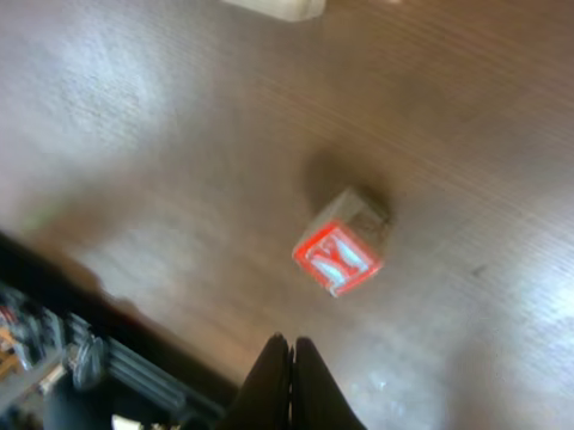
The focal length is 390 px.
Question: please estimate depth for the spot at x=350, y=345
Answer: Maybe 0.246 m.

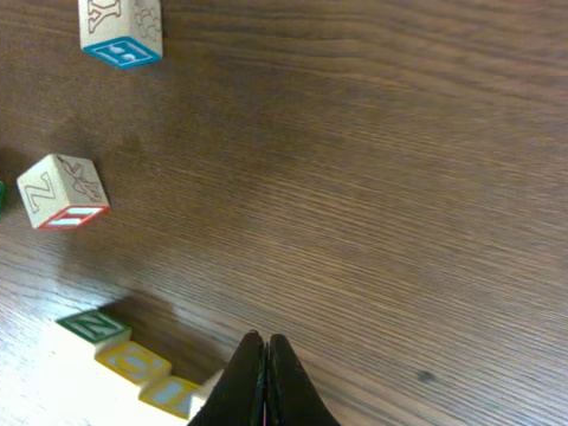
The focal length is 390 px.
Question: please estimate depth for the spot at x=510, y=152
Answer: Maybe 0.158 m.

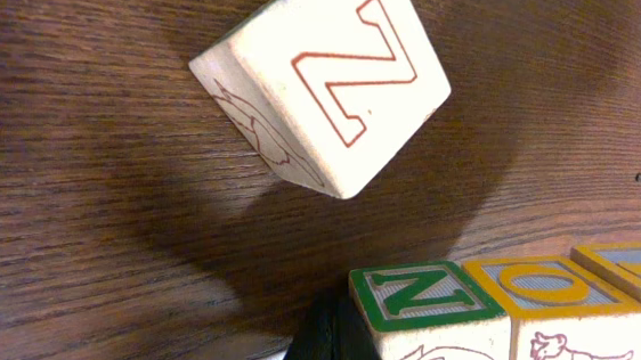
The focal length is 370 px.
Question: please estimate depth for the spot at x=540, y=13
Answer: Maybe 0.125 m.

